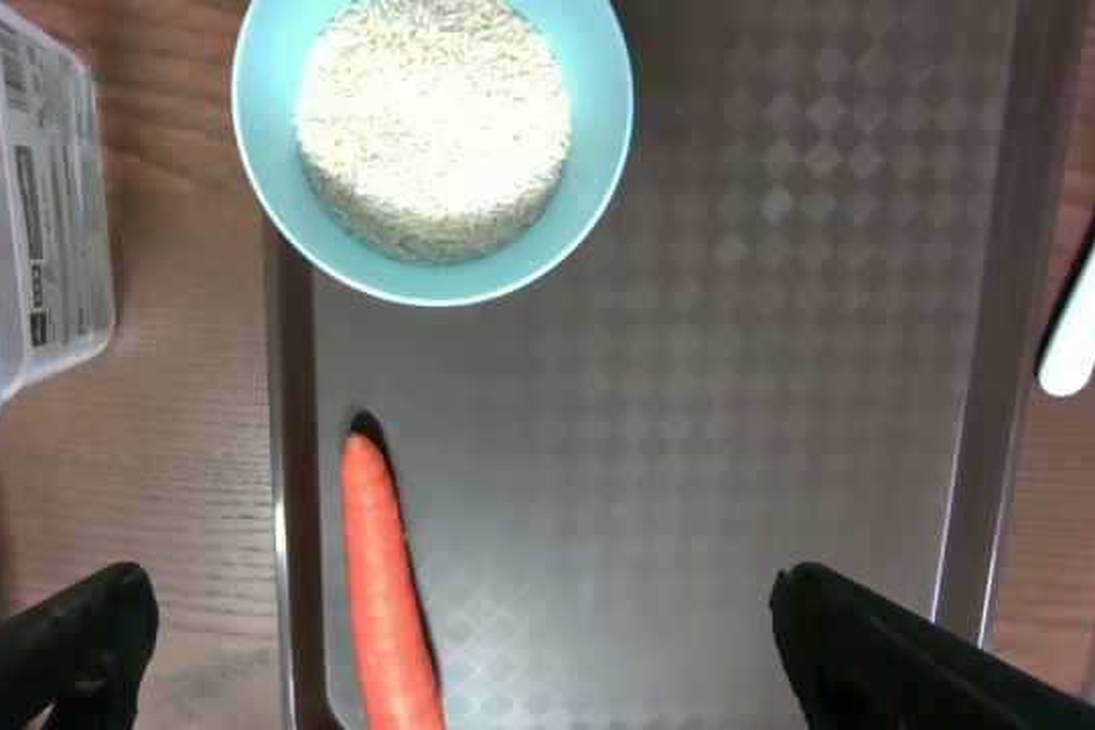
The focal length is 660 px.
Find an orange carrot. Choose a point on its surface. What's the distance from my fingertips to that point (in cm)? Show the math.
Where the fingertips would meet: pixel (463, 598), depth: about 9.5 cm
Orange carrot: pixel (394, 666), depth: about 25.0 cm
Forward = object depth - fingertip depth = 25.0 - 9.5 = 15.5 cm
Right of the fingertips: about -2.8 cm
Down from the fingertips: about 8.1 cm
Straight-line distance = sqrt(forward^2 + right^2 + down^2) = sqrt(15.5^2 + (-2.8)^2 + 8.1^2) = 17.7 cm
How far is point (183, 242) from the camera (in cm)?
24.4
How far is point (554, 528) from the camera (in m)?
0.27
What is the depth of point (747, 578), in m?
0.28
